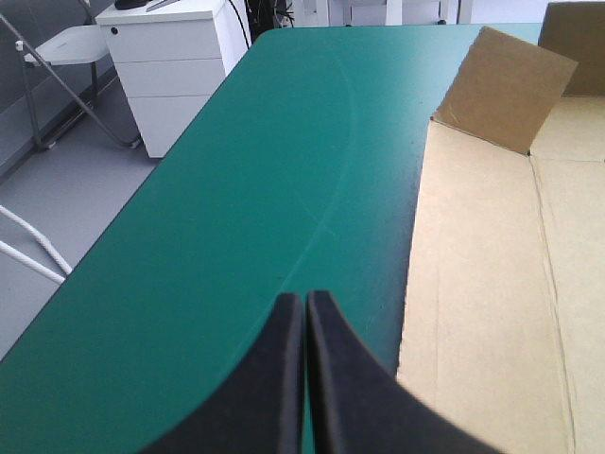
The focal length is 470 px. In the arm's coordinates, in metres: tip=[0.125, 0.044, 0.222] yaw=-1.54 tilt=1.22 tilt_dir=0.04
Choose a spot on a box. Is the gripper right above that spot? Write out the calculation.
Box: at (492, 285)
Where the gripper would land: below the image
Gap right in the image: about 0.131 m
Gap up in the image: about 0.140 m
Image right, in the arm's axes = (cos(yaw), sin(yaw)) = (cos(-1.54), sin(-1.54)) = (0.031, -1.000)
Image up, in the arm's axes = (-sin(yaw), cos(yaw)) = (1.000, 0.031)
Move = gap right * image right + gap up * image up = 0.131 * (0.031, -1.000) + 0.140 * (1.000, 0.031) = (0.144, -0.127) m
Target = tip + move = (0.125, 0.044) + (0.144, -0.127) = (0.269, -0.083) m
Distance to move = sqrt(0.144^2 + (-0.127)^2) = 0.192 m
Lined up (within 0.02 m)? 0.192 >= 0.02, so no
